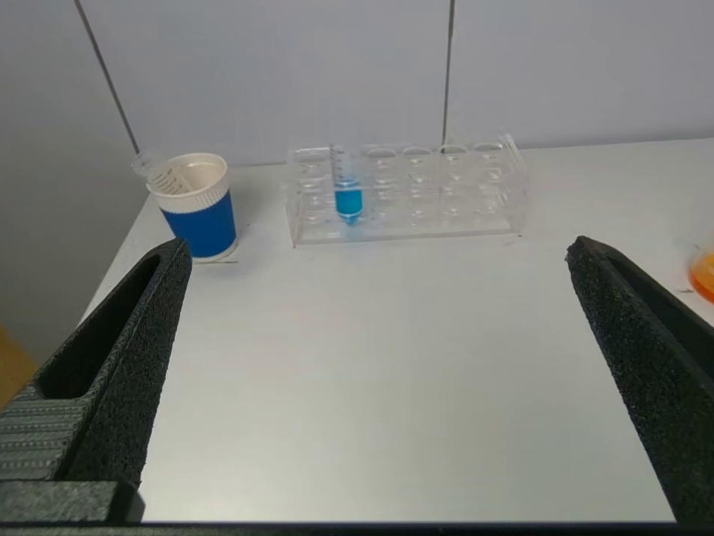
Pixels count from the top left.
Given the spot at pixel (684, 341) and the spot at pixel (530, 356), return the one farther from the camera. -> the spot at pixel (530, 356)
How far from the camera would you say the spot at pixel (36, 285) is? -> 84.7 cm
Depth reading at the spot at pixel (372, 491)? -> 35.2 cm
